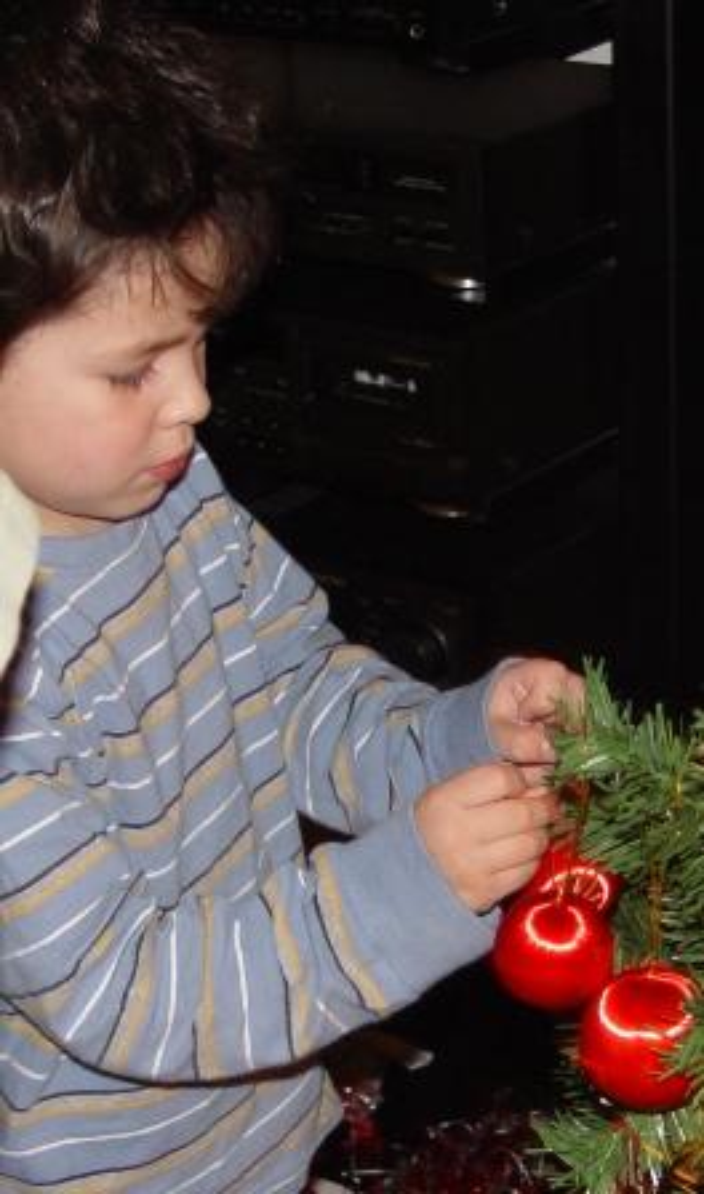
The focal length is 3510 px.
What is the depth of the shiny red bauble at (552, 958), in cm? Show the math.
Edge pixels: (492, 953), (613, 953)
Real span: about 5.7 cm
Span in pixels = 613 - 492 = 121 px
Depth = focal length * real span / span in pixels = 3510 * 5.7 / 121 = 165.3 cm
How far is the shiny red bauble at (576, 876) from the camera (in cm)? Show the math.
Edge pixels: (539, 863), (613, 903)
Real span: about 4.1 cm
Span in pixels = sqrt((613 - 539)^2 + (903 - 863)^2) = 84 px
Depth = focal length * real span / span in pixels = 3510 * 4.1 / 84 = 171.3 cm
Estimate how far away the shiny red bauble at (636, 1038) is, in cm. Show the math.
Edge pixels: (641, 965), (641, 1112)
Real span: about 6.8 cm
Span in pixels = 1112 - 965 = 147 px
Depth = focal length * real span / span in pixels = 3510 * 6.8 / 147 = 162.4 cm
